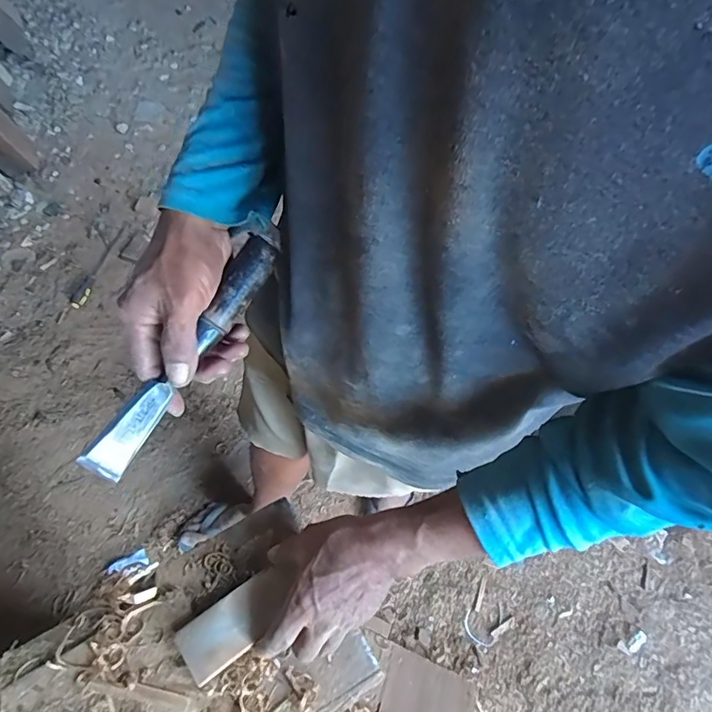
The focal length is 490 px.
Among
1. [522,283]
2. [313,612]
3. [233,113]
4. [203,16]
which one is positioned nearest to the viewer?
[522,283]

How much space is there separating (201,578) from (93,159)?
168.2 cm

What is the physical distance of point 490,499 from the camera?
34.9 cm

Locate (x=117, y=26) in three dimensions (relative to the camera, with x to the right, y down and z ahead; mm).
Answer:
(-1053, -1452, 2153)

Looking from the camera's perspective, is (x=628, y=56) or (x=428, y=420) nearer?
(x=628, y=56)

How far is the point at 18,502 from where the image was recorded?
1120 mm

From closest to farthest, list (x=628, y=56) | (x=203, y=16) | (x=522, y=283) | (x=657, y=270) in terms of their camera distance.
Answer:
(x=628, y=56), (x=657, y=270), (x=522, y=283), (x=203, y=16)

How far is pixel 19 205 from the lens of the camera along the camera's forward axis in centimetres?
151.8

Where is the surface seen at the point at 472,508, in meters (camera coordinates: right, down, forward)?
(0.084, 0.111, 0.354)

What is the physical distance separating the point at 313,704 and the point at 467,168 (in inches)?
18.70

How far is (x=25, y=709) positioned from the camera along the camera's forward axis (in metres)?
0.409

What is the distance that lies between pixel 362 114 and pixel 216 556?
17.33 inches

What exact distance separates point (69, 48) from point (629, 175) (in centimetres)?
256.0

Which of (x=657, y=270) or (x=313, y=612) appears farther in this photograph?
(x=313, y=612)

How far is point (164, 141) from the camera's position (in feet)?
5.844

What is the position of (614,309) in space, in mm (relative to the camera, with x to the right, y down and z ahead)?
(122, -22, 236)

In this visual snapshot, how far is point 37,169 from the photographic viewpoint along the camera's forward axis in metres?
1.622

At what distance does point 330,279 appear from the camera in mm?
366

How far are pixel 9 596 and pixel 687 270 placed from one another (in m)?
1.461

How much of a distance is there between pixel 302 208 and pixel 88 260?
1.374 meters

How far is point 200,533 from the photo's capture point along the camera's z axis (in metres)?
1.067

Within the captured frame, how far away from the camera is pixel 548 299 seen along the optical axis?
25.6 centimetres

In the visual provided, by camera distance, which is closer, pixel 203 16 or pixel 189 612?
pixel 189 612
